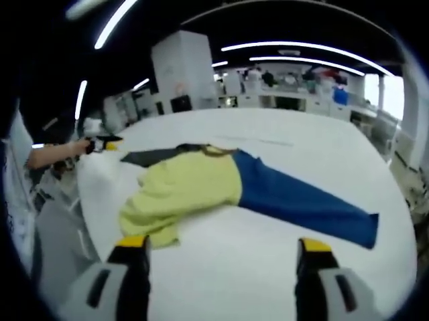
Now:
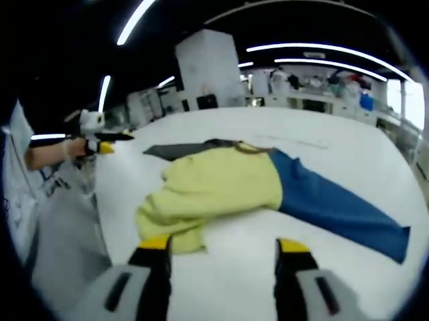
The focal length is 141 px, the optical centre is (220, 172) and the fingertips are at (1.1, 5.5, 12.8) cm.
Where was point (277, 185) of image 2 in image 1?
[238, 183]
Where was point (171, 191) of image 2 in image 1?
[147, 194]
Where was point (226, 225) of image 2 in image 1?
[195, 221]
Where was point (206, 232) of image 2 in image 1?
[178, 228]
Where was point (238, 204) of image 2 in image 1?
[205, 202]
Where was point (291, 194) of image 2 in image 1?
[251, 191]
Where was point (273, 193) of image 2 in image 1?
[233, 190]
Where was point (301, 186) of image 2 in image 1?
[261, 183]
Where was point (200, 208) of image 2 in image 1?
[172, 207]
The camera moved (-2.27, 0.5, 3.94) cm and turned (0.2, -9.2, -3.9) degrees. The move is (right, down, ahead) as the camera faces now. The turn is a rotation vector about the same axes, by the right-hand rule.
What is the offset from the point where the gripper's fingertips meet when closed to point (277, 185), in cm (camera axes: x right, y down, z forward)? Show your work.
In image 1: (238, 183)
Lens distortion: too large to triangulate
Depth ~ 25.9 cm
Right of the camera ~ 11.2 cm
Down from the camera ~ 2.6 cm
From the fingertips = (right, down, depth) - fingertips = (11.2, 2.6, 25.9) - (1.1, 5.5, 12.8) = (10.1, -2.9, 13.1) cm
If I closed now, would that point be between the fingertips? no
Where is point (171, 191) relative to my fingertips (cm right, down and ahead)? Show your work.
In image 1: (147, 194)
Lens distortion: small
With the camera's turn undone = (147, 194) rotated by (-0.2, 9.2, 3.9) degrees = (172, 189)
Shift in y = 189 - 191 = -2 px, too small to triangulate
Depth ~ 26.1 cm
Right of the camera ~ -9.7 cm
Down from the camera ~ 3.7 cm
From the fingertips = (right, down, depth) - fingertips = (-9.7, 3.7, 26.1) - (1.1, 5.5, 12.8) = (-10.8, -1.8, 13.3) cm
If I closed now, would that point be between the fingertips? no
